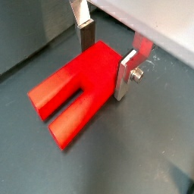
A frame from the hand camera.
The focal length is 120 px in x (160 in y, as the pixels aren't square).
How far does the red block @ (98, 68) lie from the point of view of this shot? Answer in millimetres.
139 mm.
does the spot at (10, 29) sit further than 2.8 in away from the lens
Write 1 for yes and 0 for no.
1
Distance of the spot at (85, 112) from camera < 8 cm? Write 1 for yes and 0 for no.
0
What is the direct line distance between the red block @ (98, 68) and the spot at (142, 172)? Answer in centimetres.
9.2 cm.
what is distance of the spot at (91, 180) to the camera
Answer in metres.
0.100 m.
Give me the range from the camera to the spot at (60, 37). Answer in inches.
7.5 in.
